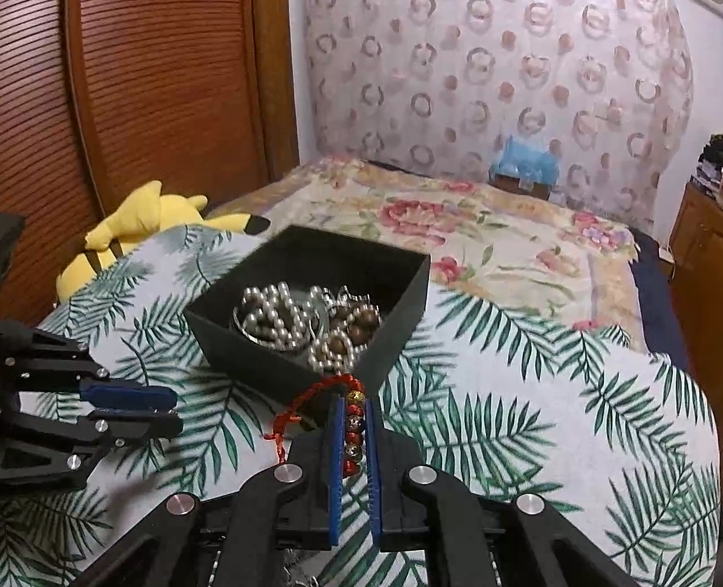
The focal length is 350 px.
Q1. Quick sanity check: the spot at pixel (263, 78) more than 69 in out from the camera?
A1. no

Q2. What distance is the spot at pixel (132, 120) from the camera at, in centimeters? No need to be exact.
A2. 75

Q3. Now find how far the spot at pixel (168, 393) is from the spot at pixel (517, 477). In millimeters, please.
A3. 212

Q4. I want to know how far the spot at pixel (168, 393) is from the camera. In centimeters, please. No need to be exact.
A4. 17

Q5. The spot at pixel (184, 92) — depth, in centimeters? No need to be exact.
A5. 88

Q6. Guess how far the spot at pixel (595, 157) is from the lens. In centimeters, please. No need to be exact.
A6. 146

